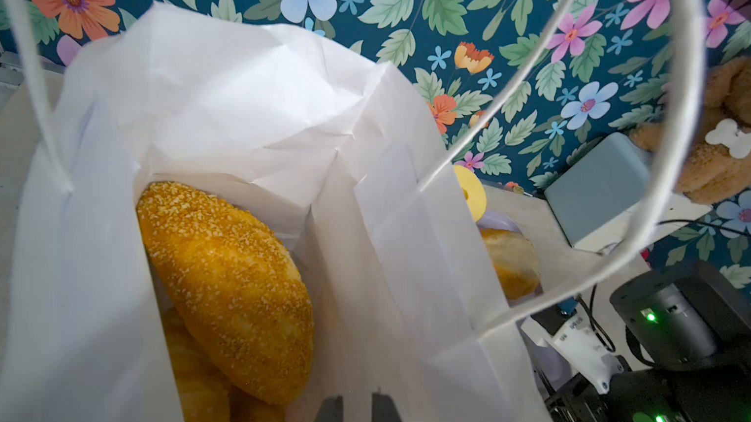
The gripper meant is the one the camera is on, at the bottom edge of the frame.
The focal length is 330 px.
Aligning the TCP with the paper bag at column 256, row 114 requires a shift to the left.
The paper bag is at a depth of 18.1 cm.
